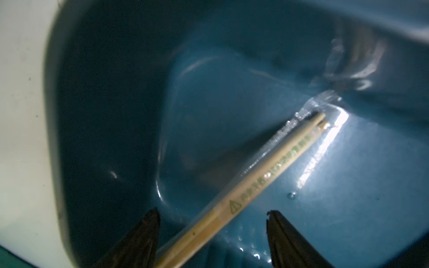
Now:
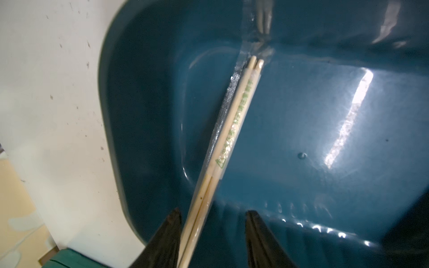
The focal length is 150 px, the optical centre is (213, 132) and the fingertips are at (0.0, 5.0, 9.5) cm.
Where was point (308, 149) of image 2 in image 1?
[299, 191]
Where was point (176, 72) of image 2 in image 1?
[170, 73]
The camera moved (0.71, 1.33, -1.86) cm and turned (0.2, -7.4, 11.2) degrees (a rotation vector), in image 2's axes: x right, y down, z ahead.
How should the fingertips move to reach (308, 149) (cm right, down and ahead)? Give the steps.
Match in image 1: (299, 191)
Lens distortion: small
Corrected for the turn = (299, 191) rotated by (-0.2, 7.4, -11.2) degrees = (338, 176)
Disparity in x = 338 - 308 = 30 px
Pixels from centre = 338 - 213 = 125 px
Depth = (focal length * move right - pixels from centre * move ahead) / disparity = (150 * 0.71 - 125 * (-1.86)) / 30 = (106.5 - (-232.5)) / 30 = 339 / 30 = 11.3 cm
Right of the camera = (x - centre x) * depth / focal length = (308 - 213) * 11.3 / 150 = 7.2 cm
Down from the camera = (y - centre y) * depth / focal length = (149 - 132) * 11.3 / 150 = 1.3 cm
From the fingertips = (right, down, depth) - fingertips = (7.2, 1.3, 11.3) - (0.0, 5.0, 9.5) = (7.2, -3.7, 1.8) cm
Between the fingers? no
